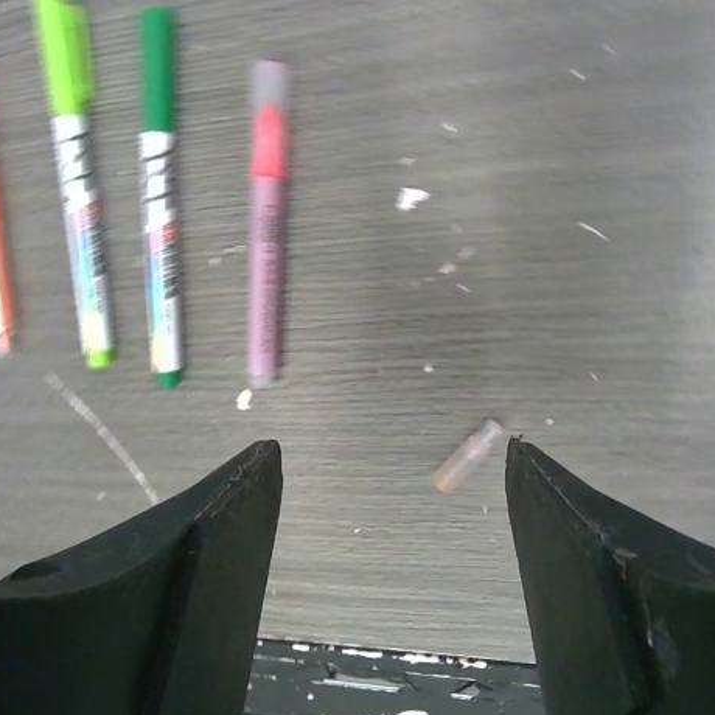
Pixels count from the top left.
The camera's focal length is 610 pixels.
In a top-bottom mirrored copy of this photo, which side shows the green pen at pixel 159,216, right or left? Left.
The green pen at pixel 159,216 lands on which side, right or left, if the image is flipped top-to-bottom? Left.
